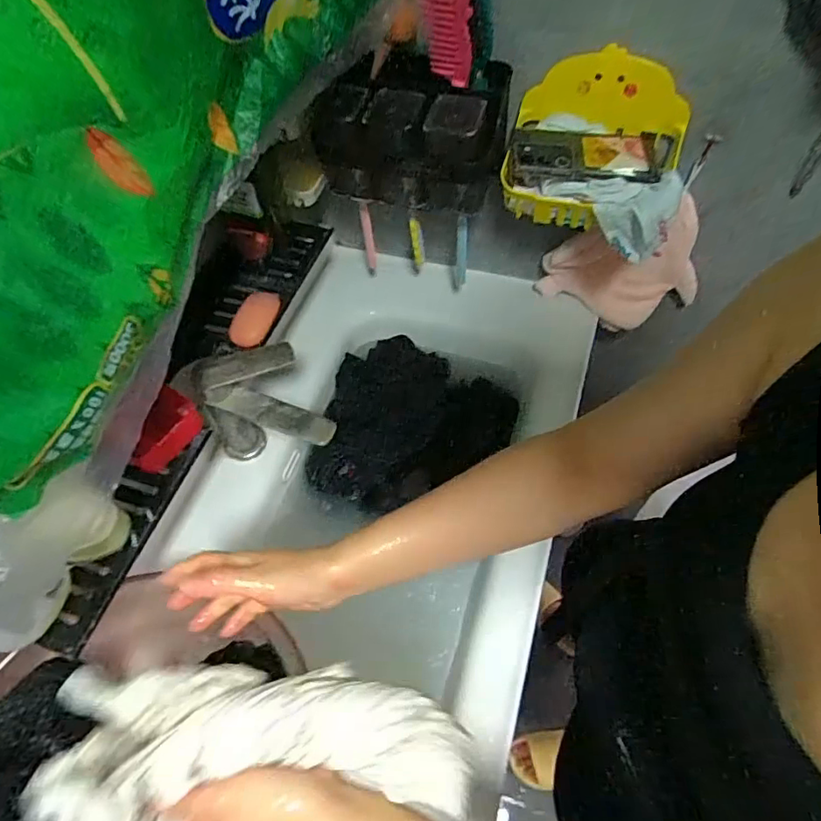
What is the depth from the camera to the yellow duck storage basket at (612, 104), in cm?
61.9
